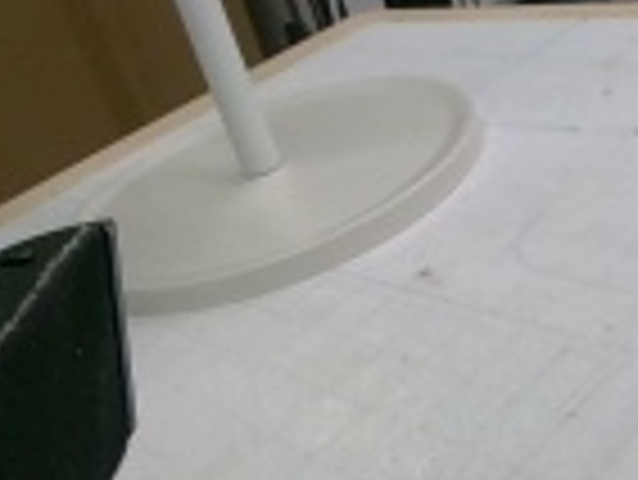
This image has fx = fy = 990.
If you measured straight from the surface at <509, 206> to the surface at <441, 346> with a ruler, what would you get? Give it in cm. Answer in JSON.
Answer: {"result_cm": 9.2}
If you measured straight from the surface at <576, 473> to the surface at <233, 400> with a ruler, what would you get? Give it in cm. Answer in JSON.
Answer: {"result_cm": 12.5}
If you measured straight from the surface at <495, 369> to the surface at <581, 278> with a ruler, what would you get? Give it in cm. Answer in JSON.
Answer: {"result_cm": 5.1}
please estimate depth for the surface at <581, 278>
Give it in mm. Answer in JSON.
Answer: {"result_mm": 319}
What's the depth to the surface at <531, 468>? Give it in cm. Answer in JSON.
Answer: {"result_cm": 24.9}
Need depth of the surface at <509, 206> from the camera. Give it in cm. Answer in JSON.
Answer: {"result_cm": 38.2}
